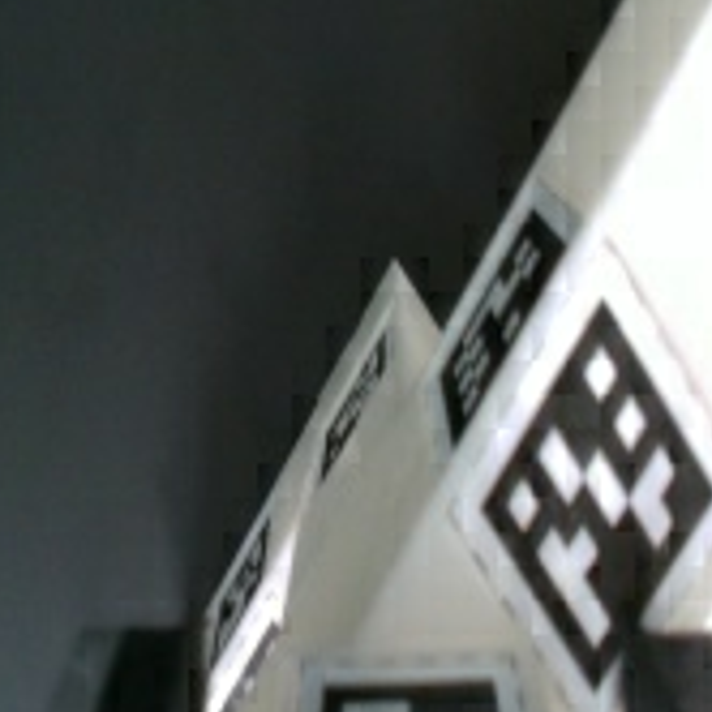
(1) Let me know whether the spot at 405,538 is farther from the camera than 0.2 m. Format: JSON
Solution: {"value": false}
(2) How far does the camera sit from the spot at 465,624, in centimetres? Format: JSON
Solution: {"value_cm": 8.5}
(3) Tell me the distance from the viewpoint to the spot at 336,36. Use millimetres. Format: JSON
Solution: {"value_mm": 182}
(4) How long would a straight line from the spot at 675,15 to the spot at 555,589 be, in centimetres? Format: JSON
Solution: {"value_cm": 4.2}
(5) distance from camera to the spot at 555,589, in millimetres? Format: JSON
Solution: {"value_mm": 84}
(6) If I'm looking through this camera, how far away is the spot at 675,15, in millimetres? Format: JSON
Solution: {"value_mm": 82}
